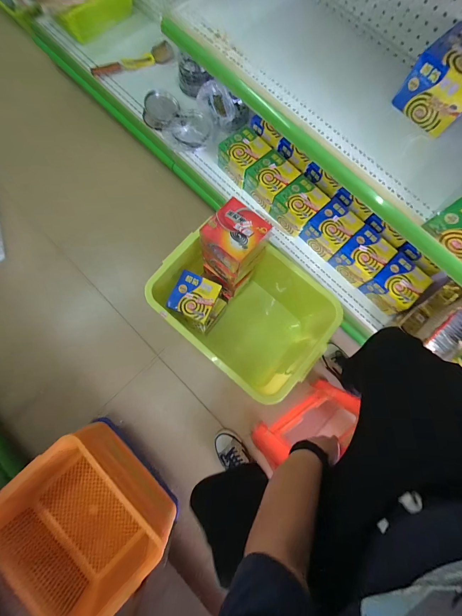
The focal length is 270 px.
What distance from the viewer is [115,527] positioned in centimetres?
75.2

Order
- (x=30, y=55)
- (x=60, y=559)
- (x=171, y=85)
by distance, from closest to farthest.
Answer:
(x=60, y=559), (x=171, y=85), (x=30, y=55)

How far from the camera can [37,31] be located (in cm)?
111.7

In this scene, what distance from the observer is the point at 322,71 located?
798 mm

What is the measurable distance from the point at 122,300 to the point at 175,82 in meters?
0.935

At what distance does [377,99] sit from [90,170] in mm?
1502

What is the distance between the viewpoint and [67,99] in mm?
1390

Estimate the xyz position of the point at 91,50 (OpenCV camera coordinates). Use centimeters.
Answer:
(-59.2, -109.6, 113.3)

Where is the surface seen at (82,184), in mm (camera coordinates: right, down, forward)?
(-855, -712, 1534)

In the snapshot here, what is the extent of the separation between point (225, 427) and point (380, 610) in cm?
84.6

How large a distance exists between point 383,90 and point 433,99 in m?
0.242

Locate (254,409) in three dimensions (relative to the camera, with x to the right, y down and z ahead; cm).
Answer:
(9.1, 38.7, 101.4)

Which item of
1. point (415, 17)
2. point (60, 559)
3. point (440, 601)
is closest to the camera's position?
point (440, 601)

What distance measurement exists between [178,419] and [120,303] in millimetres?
558

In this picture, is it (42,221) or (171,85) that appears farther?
(42,221)

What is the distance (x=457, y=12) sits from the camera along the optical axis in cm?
53.6

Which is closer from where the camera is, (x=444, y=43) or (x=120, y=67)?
(x=444, y=43)

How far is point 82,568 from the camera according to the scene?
0.707m

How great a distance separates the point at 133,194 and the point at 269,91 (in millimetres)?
1336

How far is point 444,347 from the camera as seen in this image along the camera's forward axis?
2.648 ft

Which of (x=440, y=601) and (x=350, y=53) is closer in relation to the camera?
(x=440, y=601)

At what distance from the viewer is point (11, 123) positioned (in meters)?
1.226

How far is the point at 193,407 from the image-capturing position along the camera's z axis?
105.1 centimetres
